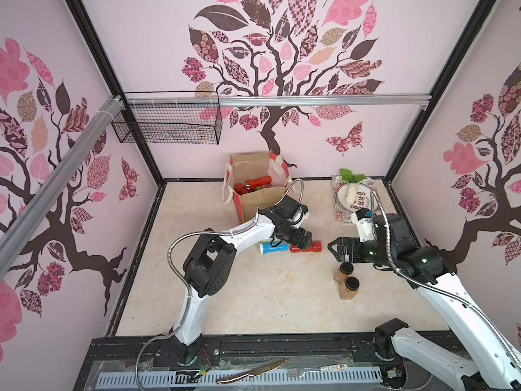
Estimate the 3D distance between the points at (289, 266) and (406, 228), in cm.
49.6
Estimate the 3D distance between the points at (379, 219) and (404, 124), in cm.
73.4
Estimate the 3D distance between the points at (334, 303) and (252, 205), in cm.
45.8
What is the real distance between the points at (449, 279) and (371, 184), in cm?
79.4
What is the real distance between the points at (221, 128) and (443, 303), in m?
0.874
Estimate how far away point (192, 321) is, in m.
0.594
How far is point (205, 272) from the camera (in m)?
0.532
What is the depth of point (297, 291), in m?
0.880
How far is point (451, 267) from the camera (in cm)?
47.9
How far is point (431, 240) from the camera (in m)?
1.009
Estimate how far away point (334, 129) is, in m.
1.079
